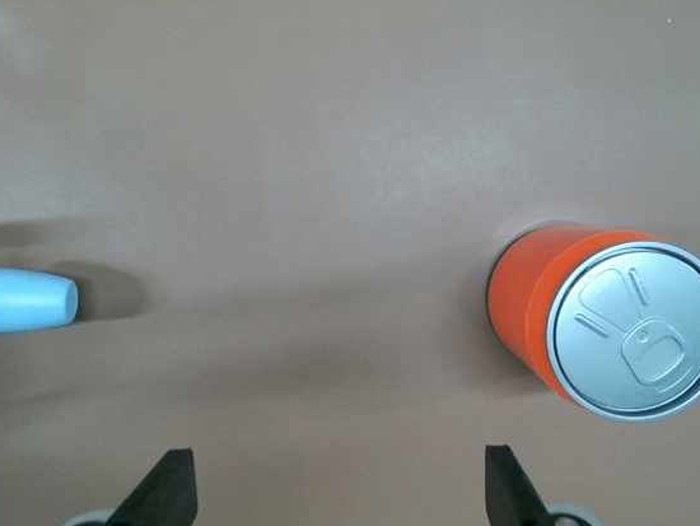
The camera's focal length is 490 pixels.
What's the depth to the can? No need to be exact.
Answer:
About 427 mm
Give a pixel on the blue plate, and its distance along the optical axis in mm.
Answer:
I can't find the blue plate in this picture.
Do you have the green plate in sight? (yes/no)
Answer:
No
